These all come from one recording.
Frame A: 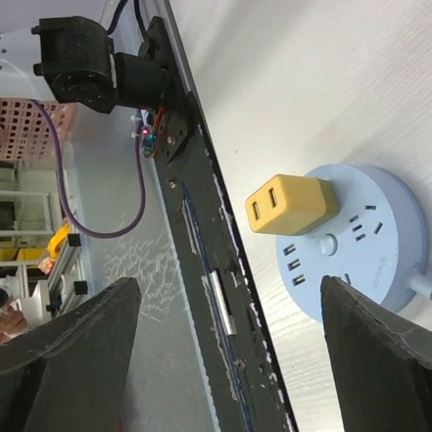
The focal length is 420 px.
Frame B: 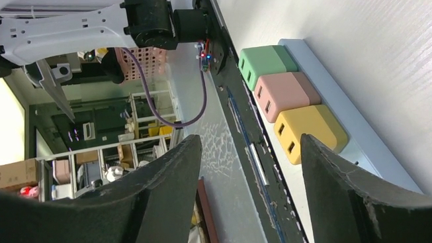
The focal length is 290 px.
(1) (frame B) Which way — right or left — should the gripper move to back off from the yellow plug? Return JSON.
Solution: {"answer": "left"}
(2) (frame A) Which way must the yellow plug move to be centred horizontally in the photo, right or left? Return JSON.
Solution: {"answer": "left"}
